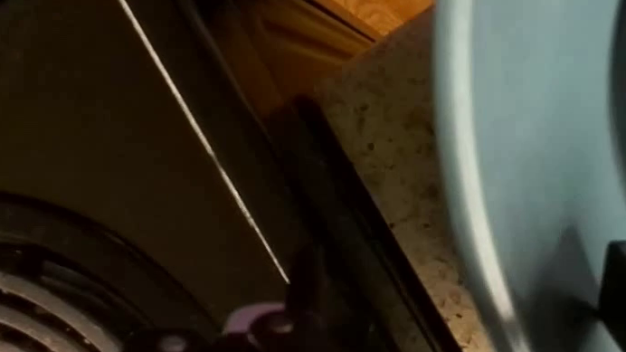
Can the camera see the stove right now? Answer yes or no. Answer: Yes.
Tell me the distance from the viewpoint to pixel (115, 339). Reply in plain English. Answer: Estimated at 0.226 meters.
